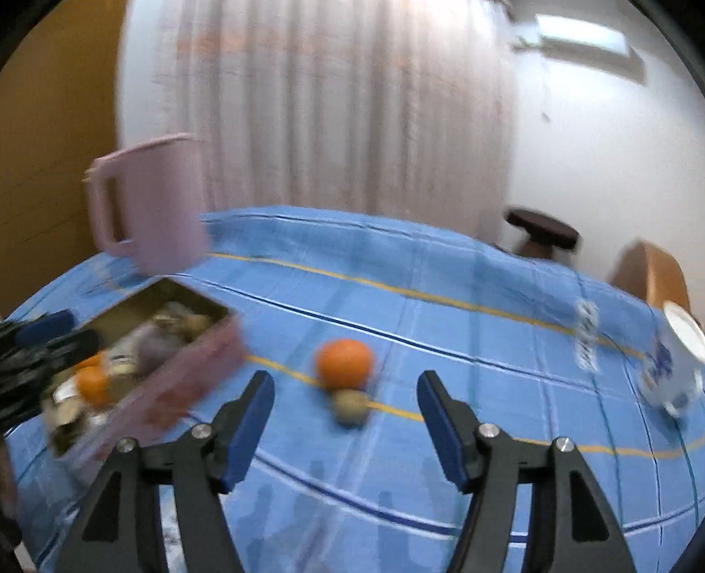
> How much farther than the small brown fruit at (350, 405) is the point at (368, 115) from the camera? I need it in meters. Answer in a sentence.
The point at (368, 115) sits deeper in the scene than the small brown fruit at (350, 405), by 0.973 m.
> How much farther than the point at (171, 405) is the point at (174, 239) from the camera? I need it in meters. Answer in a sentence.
The point at (174, 239) sits deeper in the scene than the point at (171, 405), by 0.201 m.
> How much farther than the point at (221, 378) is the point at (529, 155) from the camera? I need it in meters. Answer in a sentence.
The point at (529, 155) sits deeper in the scene than the point at (221, 378), by 1.653 m.
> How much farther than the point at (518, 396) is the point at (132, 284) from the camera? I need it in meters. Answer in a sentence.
The point at (132, 284) sits deeper in the scene than the point at (518, 396), by 0.138 m.
